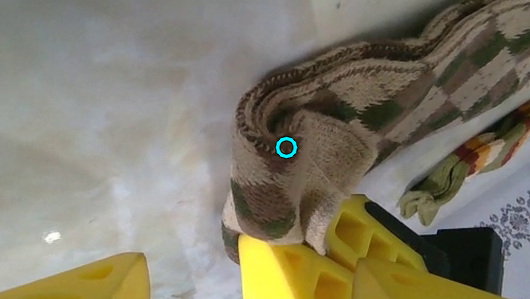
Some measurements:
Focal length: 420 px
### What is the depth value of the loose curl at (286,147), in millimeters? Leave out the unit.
88

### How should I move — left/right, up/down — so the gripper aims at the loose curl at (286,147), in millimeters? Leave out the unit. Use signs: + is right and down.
[7, -29]

